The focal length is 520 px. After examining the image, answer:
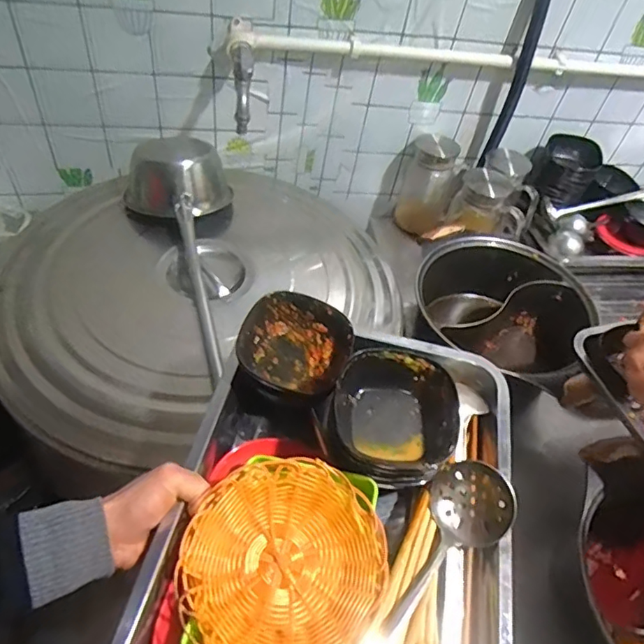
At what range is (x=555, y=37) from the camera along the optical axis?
92.6 cm

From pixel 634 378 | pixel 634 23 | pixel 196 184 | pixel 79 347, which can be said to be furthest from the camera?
pixel 634 23

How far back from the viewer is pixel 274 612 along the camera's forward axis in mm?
388

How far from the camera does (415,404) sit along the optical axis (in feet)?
1.647

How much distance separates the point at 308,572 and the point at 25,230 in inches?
29.49

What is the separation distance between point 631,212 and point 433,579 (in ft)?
3.113

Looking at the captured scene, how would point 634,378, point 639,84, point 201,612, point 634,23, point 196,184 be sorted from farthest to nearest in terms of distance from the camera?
point 639,84, point 634,23, point 196,184, point 634,378, point 201,612

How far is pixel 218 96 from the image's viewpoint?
2.970 ft

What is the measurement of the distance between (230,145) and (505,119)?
528mm

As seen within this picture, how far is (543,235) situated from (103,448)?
2.846 feet

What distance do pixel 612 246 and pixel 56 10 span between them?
42.23 inches

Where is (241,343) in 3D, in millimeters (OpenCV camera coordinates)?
(-79, 21, 516)

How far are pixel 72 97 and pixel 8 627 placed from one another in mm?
802

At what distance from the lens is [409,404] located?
503mm

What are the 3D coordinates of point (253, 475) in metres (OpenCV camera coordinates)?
(-0.058, 0.128, 0.439)

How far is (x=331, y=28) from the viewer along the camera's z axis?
859 mm

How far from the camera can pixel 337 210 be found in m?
1.153

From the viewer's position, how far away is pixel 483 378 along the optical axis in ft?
1.876

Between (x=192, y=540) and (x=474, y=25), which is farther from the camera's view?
(x=474, y=25)

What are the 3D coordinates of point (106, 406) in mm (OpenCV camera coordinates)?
(-272, 106, 661)

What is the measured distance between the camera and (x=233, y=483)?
435mm

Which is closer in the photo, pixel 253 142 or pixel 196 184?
pixel 196 184
